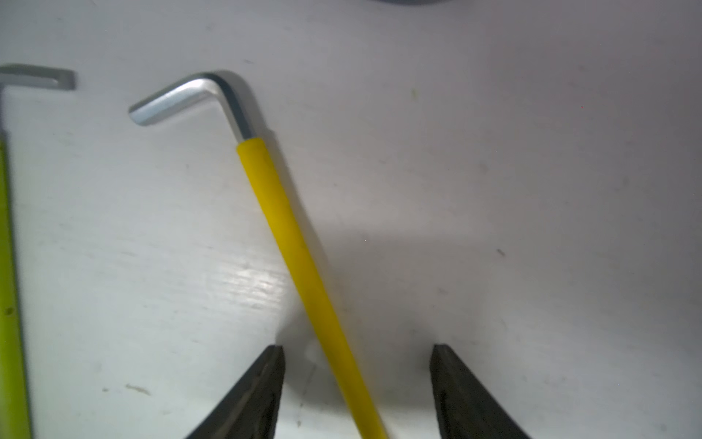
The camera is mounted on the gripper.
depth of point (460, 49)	82 mm
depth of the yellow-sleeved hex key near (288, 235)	84 mm
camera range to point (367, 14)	80 mm
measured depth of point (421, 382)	100 mm
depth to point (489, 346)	98 mm
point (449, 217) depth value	91 mm
